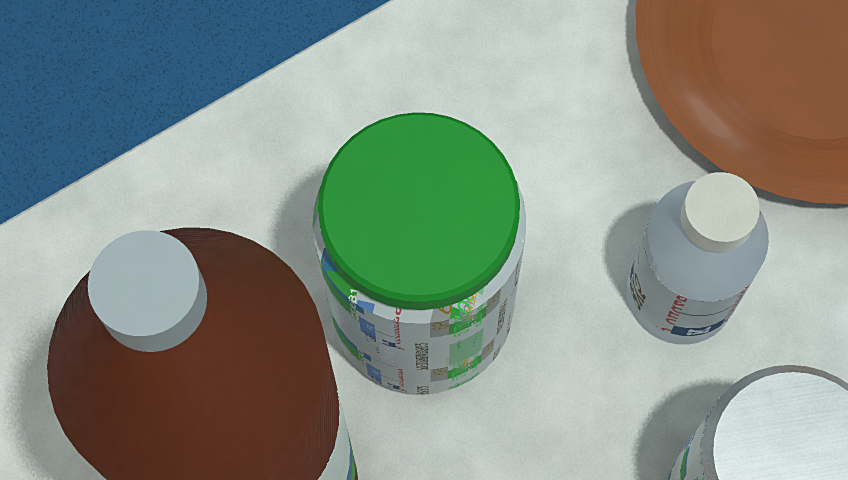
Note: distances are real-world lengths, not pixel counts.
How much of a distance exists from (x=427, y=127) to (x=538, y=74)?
0.577 feet

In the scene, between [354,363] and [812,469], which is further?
[354,363]

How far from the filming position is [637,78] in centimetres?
78.9

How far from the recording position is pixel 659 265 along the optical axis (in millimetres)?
672

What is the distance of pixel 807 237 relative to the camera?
29.97 inches

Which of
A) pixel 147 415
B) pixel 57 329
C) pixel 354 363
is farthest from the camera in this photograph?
pixel 354 363

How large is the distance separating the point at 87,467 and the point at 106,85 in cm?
92.5

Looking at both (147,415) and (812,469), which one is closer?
(147,415)

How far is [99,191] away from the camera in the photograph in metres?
0.772

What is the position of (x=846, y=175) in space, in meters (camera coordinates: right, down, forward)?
(0.200, -0.031, 0.756)

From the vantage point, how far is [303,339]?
493 millimetres

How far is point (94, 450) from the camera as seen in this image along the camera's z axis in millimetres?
487

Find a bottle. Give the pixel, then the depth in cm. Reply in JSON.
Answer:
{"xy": [197, 364], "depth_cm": 45.3}

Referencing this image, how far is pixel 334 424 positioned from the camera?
1.833 feet

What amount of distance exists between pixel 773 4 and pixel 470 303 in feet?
0.902

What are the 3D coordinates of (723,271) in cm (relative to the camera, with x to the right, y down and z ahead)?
(12.4, 1.3, 66.0)

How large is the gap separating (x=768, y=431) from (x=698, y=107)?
0.671 ft

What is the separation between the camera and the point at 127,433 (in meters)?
0.472
